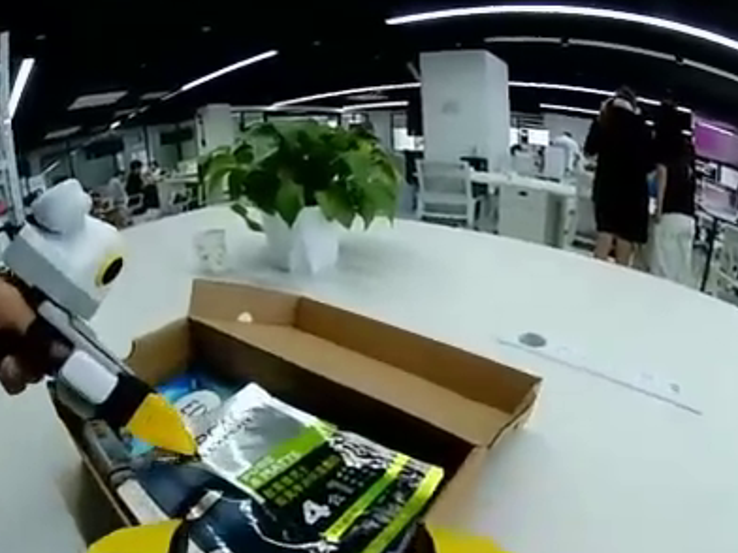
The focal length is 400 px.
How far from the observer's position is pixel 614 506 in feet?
0.767

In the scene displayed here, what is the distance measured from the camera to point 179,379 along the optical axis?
0.343 m

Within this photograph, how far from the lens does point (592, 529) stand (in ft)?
0.714

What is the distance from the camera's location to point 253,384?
28.2cm

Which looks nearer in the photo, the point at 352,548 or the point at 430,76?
the point at 352,548

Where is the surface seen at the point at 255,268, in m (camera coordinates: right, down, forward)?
(-0.235, -0.020, 0.805)

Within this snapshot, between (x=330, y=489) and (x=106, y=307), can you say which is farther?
(x=106, y=307)

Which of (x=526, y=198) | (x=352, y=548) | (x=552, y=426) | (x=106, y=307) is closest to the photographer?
(x=352, y=548)

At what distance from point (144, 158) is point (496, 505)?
6972 mm

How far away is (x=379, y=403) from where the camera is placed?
0.232 m

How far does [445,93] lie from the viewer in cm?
517.1

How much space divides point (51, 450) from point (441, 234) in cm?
101.1

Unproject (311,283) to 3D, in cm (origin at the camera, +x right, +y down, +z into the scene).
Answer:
(-10.2, 1.2, 70.8)

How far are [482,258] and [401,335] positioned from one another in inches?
21.08

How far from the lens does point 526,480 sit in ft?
0.890

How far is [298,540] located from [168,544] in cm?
10.1

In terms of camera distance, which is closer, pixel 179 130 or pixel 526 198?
pixel 526 198

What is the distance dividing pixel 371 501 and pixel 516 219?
3139 millimetres

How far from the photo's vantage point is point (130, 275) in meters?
0.813

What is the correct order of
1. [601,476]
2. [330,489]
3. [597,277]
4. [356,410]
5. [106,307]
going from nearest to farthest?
[330,489] < [356,410] < [601,476] < [106,307] < [597,277]

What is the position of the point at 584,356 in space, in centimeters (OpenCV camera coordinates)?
(28.5, 9.0, 46.0)

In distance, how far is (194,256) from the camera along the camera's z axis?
0.929 m

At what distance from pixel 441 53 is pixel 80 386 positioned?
600.0cm
